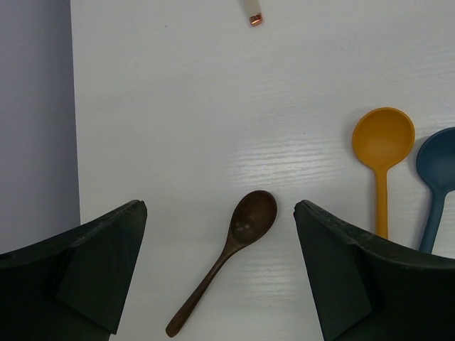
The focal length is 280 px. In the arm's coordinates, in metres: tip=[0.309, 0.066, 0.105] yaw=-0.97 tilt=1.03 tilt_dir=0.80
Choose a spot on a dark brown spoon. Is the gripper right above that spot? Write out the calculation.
Dark brown spoon: pixel (254, 213)
Going straight down, the gripper lands at: (252, 204)
Offset right in the picture ~ 0.001 m
Offset up in the picture ~ -0.007 m
Picture right, in the arm's axes = (cos(yaw), sin(yaw)) = (cos(-0.97), sin(-0.97)) = (0.565, -0.825)
Picture up, in the arm's axes = (-sin(yaw), cos(yaw)) = (0.825, 0.565)
Move = offset right * picture right + offset up * picture up = 0.001 * (0.565, -0.825) + (-0.007) * (0.825, 0.565) = (-0.005, -0.005) m
Target = tip + move = (0.309, 0.066) + (-0.005, -0.005) = (0.304, 0.061) m
Length of the move = sqrt((-0.005)**2 + (-0.005)**2) = 0.007 m
Lined up (within 0.02 m)? 0.007 < 0.02, so yes
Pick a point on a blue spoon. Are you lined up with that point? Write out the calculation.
Blue spoon: pixel (435, 163)
Going straight down, the gripper lands at: (252, 204)
Offset right in the picture ~ 0.130 m
Offset up in the picture ~ 0.029 m
Picture right, in the arm's axes = (cos(yaw), sin(yaw)) = (cos(-0.97), sin(-0.97)) = (0.565, -0.825)
Picture up, in the arm's axes = (-sin(yaw), cos(yaw)) = (0.825, 0.565)
Move = offset right * picture right + offset up * picture up = 0.130 * (0.565, -0.825) + 0.029 * (0.825, 0.565) = (0.097, -0.091) m
Target = tip + move = (0.309, 0.066) + (0.097, -0.091) = (0.406, -0.025) m
Length of the move = sqrt(0.097**2 + (-0.091)**2) = 0.133 m
Lined up (within 0.02 m)? 0.133 >= 0.02, so no
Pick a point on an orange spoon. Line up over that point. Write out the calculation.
Orange spoon: pixel (384, 135)
Going straight down, the gripper lands at: (252, 204)
Offset right in the picture ~ 0.099 m
Offset up in the picture ~ 0.050 m
Picture right, in the arm's axes = (cos(yaw), sin(yaw)) = (cos(-0.97), sin(-0.97)) = (0.565, -0.825)
Picture up, in the arm's axes = (-sin(yaw), cos(yaw)) = (0.825, 0.565)
Move = offset right * picture right + offset up * picture up = 0.099 * (0.565, -0.825) + 0.050 * (0.825, 0.565) = (0.097, -0.053) m
Target = tip + move = (0.309, 0.066) + (0.097, -0.053) = (0.406, 0.013) m
Length of the move = sqrt(0.097**2 + (-0.053)**2) = 0.111 m
Lined up already (within 0.02 m)? 0.111 >= 0.02, so no
